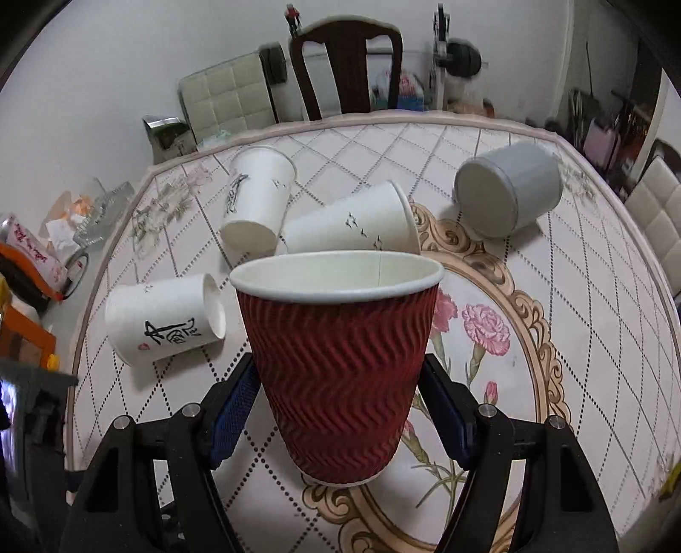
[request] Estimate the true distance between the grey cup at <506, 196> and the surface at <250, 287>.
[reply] 8.1 inches
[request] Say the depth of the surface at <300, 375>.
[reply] 3.1 inches
